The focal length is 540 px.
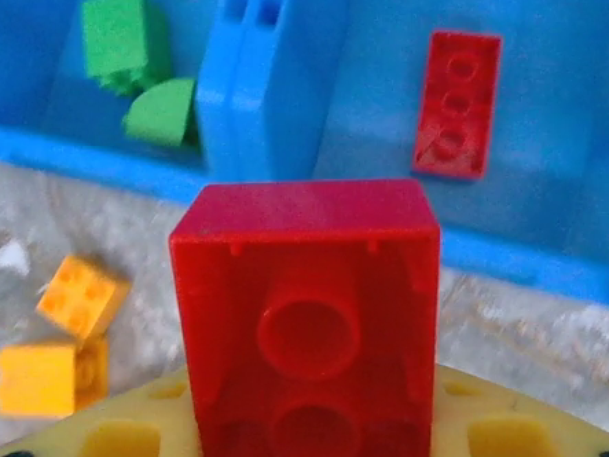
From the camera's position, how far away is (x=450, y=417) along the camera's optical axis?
0.073 meters

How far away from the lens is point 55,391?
25.7 centimetres

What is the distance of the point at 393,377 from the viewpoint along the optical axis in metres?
0.064

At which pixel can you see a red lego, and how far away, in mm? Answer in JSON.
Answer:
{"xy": [457, 103], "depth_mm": 244}

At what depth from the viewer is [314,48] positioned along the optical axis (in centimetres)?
20.9

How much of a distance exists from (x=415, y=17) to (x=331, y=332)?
0.781 ft

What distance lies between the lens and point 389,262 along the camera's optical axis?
0.195 ft

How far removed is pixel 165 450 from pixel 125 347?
0.234m

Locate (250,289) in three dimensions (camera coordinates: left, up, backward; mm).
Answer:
(6, -7, -61)

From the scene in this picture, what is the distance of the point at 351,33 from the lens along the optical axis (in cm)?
26.7

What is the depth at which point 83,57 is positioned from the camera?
29.0cm

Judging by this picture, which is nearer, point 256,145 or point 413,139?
point 256,145

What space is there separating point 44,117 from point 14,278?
0.294 ft

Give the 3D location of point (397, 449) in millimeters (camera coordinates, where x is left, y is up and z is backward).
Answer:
(-11, -27, -67)

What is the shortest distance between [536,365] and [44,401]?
231 mm

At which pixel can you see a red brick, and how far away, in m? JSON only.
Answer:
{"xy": [305, 342], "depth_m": 0.063}

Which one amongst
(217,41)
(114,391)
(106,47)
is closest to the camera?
(217,41)

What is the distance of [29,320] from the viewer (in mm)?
294
